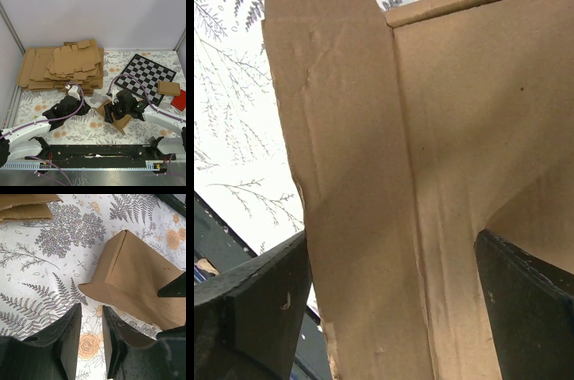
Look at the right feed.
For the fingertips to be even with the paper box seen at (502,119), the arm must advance 1.0 inches.
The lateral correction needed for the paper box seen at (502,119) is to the right.
